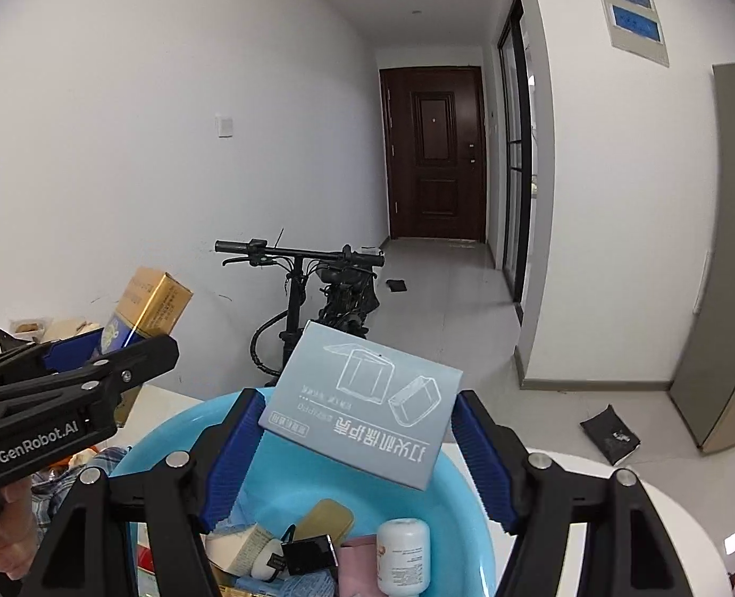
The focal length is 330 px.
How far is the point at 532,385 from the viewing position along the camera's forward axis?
1305 mm

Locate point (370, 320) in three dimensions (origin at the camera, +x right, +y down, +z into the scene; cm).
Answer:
(1.8, 13.7, 201.3)

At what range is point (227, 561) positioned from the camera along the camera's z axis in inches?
6.20

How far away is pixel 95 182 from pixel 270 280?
87.8 cm

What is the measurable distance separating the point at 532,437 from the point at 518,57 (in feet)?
6.604

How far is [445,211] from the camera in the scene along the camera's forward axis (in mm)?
3373

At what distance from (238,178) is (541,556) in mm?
1249

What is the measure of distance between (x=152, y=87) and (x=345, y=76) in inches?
69.02

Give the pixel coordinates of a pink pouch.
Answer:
[362, 569]

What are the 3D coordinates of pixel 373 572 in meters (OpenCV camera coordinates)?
(0.006, 0.182, 0.161)

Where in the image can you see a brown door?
(434, 154)

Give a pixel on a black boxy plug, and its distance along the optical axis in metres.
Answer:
(309, 553), 0.175 metres

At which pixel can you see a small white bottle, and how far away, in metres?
(402,559), 0.149 metres

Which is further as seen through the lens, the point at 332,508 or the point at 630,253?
the point at 630,253

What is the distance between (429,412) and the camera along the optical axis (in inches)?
4.00

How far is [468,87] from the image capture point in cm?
273.0

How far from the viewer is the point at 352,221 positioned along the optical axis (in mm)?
2341

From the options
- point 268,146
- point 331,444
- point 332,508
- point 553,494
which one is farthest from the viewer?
point 268,146

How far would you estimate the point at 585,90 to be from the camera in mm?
783

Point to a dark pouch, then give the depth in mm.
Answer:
[610, 434], 923 mm

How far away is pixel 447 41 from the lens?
8.035 feet

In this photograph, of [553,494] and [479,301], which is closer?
[553,494]
